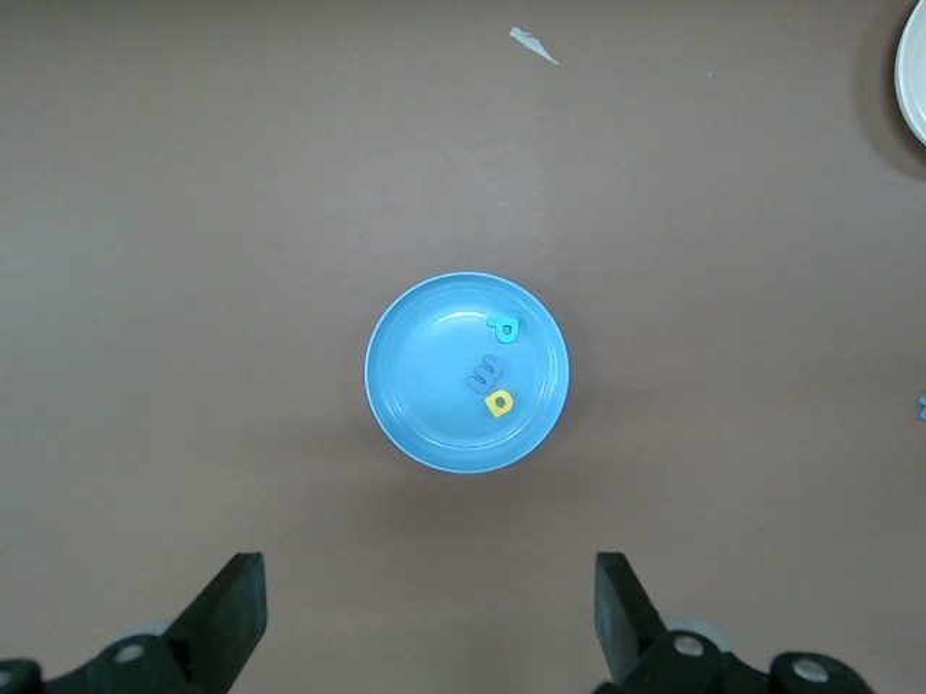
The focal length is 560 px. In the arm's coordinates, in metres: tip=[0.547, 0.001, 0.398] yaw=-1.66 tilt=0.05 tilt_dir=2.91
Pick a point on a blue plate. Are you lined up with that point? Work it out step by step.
Blue plate: pixel (468, 360)
Spot straight below the gripper: (460, 359)
Gap right in the picture: about 0.007 m
Gap up in the picture: about -0.002 m
Picture right, in the arm's axes = (cos(yaw), sin(yaw)) = (cos(-1.66), sin(-1.66)) = (-0.089, -0.996)
Picture up, in the arm's axes = (-sin(yaw), cos(yaw)) = (0.996, -0.089)
Move = gap right * picture right + gap up * picture up = 0.007 * (-0.089, -0.996) + (-0.002) * (0.996, -0.089) = (-0.003, -0.007) m
Goal = tip + move = (0.547, 0.001) + (-0.003, -0.007) = (0.544, -0.006) m
Distance to move = sqrt((-0.003)^2 + (-0.007)^2) = 0.008 m
Lined up (within 0.02 m)? 0.008 < 0.02, so yes
